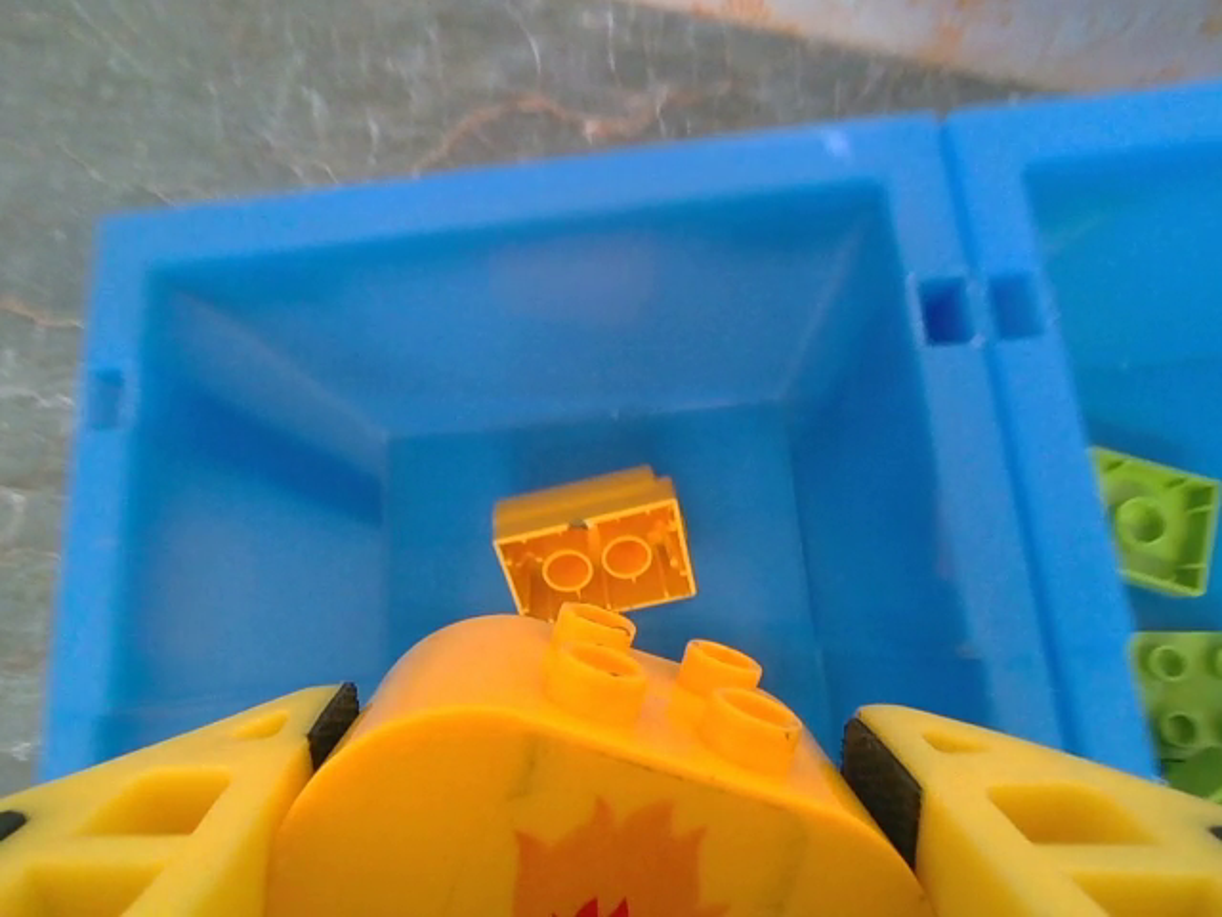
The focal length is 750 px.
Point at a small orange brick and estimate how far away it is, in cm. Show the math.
Location: (596, 541)
Opposite edges: (502, 568), (683, 528)
Span in the image = sqrt((683 - 502)^2 + (568 - 528)^2) = 185 px
Real span ≈ 4.8 cm
Distance from the camera = focal length * real span / span in the image = 750 * 4.8 / 185 = 19.5 cm
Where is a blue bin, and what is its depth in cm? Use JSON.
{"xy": [497, 191], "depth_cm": 13.0}
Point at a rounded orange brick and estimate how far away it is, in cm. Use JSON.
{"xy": [575, 753], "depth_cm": 6.3}
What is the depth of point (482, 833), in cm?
6.4
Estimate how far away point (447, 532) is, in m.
0.23
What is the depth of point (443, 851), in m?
0.06
